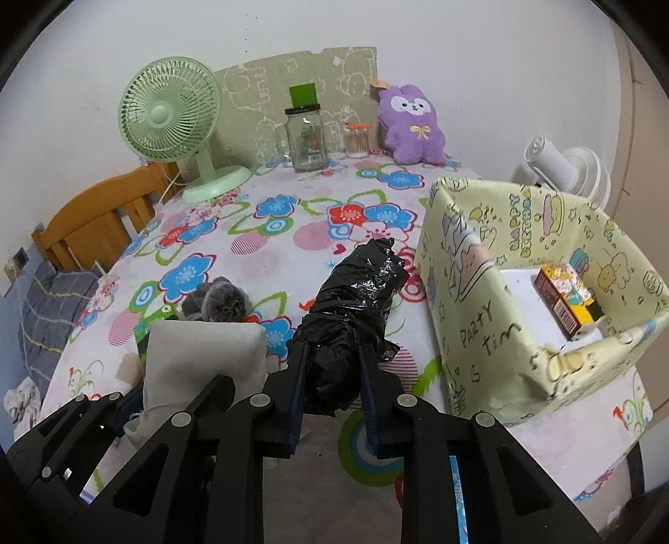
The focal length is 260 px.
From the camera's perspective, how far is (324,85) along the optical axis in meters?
0.48

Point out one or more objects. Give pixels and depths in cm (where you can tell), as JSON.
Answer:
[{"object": "white fan", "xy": [560, 168]}, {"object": "small carton", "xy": [565, 299]}, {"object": "black plastic bag roll", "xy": [351, 310], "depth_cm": 13.4}, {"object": "yellow party-print box", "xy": [544, 293], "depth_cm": 18.1}]

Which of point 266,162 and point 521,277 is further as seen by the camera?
point 266,162

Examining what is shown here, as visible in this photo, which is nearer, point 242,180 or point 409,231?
point 409,231

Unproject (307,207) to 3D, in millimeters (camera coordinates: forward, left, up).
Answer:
(373, 37, 119)

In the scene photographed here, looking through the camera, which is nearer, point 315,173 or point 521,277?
point 521,277

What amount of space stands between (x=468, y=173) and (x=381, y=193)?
0.23 metres

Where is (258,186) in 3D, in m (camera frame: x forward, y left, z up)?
(0.478, 0.149, 0.204)

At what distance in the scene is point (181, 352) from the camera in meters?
0.11

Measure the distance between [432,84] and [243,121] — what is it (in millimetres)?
491

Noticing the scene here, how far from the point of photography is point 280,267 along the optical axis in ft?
0.91

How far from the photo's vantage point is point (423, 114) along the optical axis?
0.44 meters

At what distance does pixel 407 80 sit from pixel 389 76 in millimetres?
48

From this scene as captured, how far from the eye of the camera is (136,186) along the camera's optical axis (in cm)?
55.3

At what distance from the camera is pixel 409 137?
0.45 metres

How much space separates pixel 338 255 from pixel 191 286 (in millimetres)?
176

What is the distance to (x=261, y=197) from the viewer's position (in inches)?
16.88

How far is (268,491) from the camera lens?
0.396 ft
